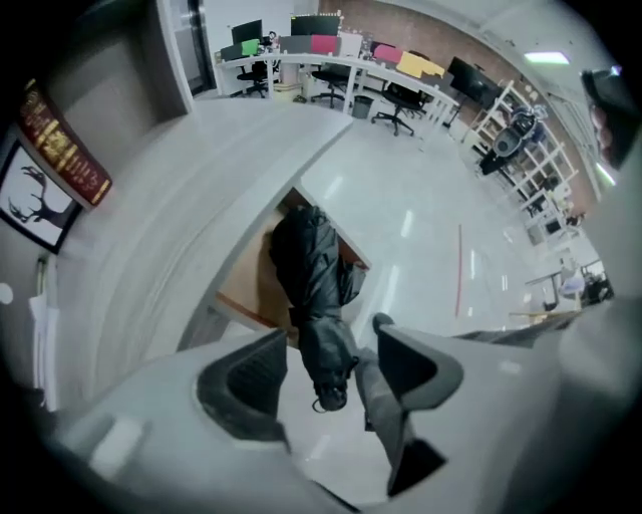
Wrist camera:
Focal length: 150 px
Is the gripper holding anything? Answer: The jaws are open, and a black folded fabric item lies between and beyond them, not clearly gripped.
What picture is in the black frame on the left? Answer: It shows a dark silhouette of a deer with antlers on a white background.
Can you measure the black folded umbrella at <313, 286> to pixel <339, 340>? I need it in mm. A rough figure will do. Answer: roughly 73 mm
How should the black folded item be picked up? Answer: Close the jaws gently around its narrower part and lift it slowly so the loose fabric doesn't snag.
